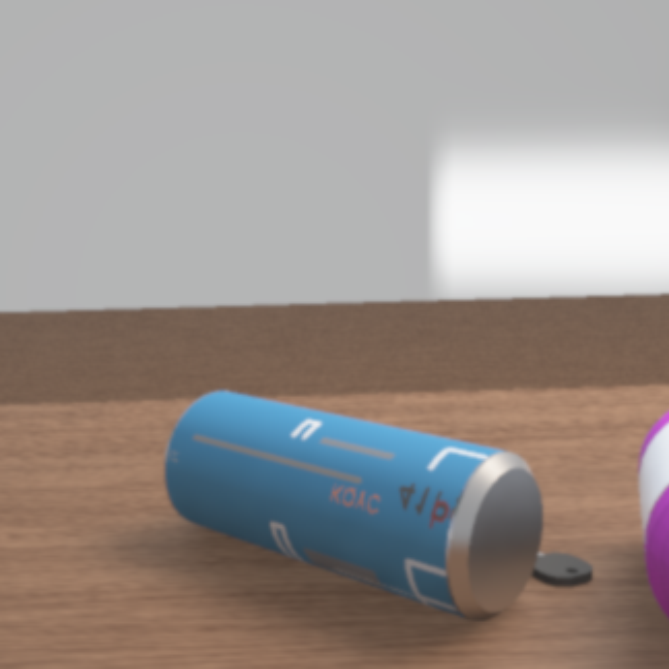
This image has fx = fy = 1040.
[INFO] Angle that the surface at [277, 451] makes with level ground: 48 deg
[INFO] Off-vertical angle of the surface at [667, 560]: 5 deg
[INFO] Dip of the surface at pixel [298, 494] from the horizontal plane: 75 deg
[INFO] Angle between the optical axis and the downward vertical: 79 deg
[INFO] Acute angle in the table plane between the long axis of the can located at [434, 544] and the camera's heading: 51 deg
